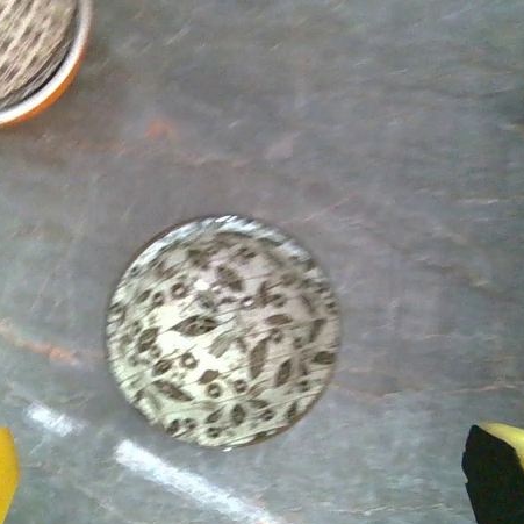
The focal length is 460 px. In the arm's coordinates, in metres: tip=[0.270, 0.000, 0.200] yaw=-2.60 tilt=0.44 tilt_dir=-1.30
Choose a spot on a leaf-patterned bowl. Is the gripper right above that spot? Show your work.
Leaf-patterned bowl: at (223, 331)
Going straight down, the gripper lands at: (202, 328)
Error right in the picture ~ 0.012 m
Error up in the picture ~ -0.003 m
Picture right, in the arm's axes = (cos(yaw), sin(yaw)) = (cos(-2.60), sin(-2.60)) = (-0.857, -0.516)
Picture up, in the arm's axes = (-sin(yaw), cos(yaw)) = (0.516, -0.857)
Move = error right * picture right + error up * picture up = 0.012 * (-0.857, -0.516) + (-0.003) * (0.516, -0.857) = (-0.012, -0.004) m
Goal = tip + move = (0.270, 0.000) + (-0.012, -0.004) = (0.258, -0.004) m
Length of the move = sqrt((-0.012)**2 + (-0.004)**2) = 0.013 m
Lined up (within 0.02 m)? 0.013 < 0.02, so yes
